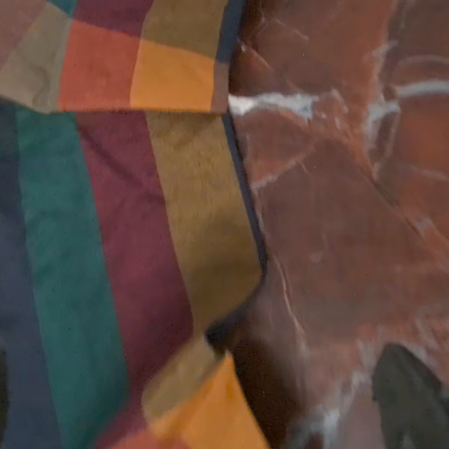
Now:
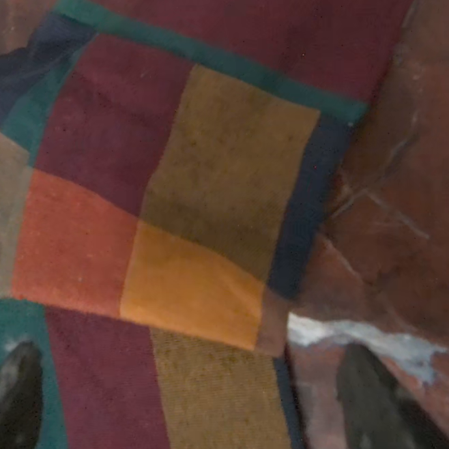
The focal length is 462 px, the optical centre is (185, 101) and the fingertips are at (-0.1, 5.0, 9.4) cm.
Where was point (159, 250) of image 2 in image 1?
[152, 55]
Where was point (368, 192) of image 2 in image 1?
[275, 19]
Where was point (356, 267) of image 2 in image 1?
[270, 63]
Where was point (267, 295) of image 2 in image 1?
[216, 66]
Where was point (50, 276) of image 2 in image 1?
[83, 86]
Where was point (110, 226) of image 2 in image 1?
[122, 47]
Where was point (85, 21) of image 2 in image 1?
out of view
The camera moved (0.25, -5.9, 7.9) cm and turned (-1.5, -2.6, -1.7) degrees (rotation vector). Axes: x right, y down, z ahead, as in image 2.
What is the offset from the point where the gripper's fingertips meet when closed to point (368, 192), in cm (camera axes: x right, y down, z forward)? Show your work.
Same point in image 1: (275, 19)
Lens distortion: small
Corrected for the turn = (275, 19) rotated by (1.5, 2.6, 1.7) degrees = (300, 9)
Parallax in y = 9 - 192 = -183 px
Pixels from centre = 9 - 101 = -92 px
Depth = (focal length × move down - pixels from centre × move ahead) / parallax = (462 × (-5.9) - (-92) × 7.9) / (-183) = (-2725.8 - (-726.8)) / (-183) = -1999 / (-183) = 10.9 cm
Right of the camera = (x - centre x) × depth / focal length = (368 - 185) × 10.9 / 462 = 4.3 cm
Down from the camera = (y - centre y) × depth / focal length = (192 - 101) × 10.9 / 462 = 2.1 cm
From the fingertips = (right, down, depth) - fingertips = (4.3, 2.1, 10.9) - (-0.1, 5.0, 9.4) = (4.4, -2.9, 1.5) cm
Would closing now pinch that exact spot? no
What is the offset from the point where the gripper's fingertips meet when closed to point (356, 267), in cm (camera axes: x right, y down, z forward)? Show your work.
Same point in image 1: (270, 63)
Lens distortion: small
Corrected for the turn = (270, 63) rotated by (1.5, 2.6, 1.7) degrees = (293, 53)
Parallax in y = 53 - 267 = -214 px
Pixels from centre = 53 - 101 = -48 px
Depth = (focal length × move down - pixels from centre × move ahead) / parallax = (462 × (-5.9) - (-48) × 7.9) / (-214) = (-2725.8 - (-379.2)) / (-214) = -2346.6 / (-214) = 11.0 cm
Right of the camera ≈ 4.1 cm
Down from the camera ≈ 3.7 cm
From the fingertips = (right, down, depth) - fingertips = (4.1, 3.7, 11.0) - (-0.1, 5.0, 9.4) = (4.2, -1.3, 1.6) cm
Would closing now pinch that exact spot? no
